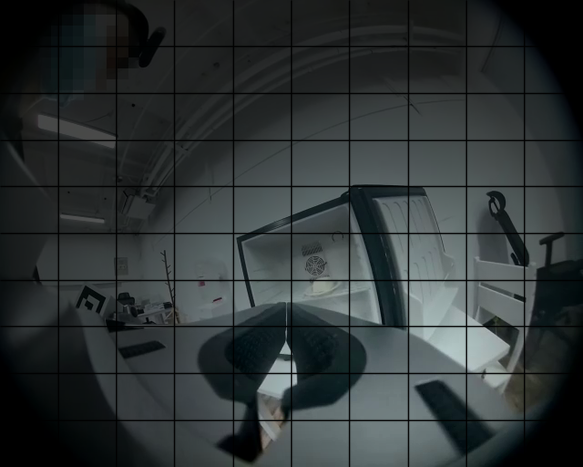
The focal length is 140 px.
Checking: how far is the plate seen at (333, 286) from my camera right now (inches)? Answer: about 16.9 inches
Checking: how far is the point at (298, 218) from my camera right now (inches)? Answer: about 15.5 inches
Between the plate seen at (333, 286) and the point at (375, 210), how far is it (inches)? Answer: about 10.9 inches
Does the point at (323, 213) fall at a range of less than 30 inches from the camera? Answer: yes
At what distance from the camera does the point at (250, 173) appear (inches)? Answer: about 53.9 inches
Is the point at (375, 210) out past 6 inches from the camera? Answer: yes
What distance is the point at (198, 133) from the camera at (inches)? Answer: about 49.7 inches
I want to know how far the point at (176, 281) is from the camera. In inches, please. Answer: about 72.3 inches
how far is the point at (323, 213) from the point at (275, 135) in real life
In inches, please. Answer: about 55.1 inches
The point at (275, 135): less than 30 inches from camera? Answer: no
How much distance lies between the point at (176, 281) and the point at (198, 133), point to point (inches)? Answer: about 86.7 inches
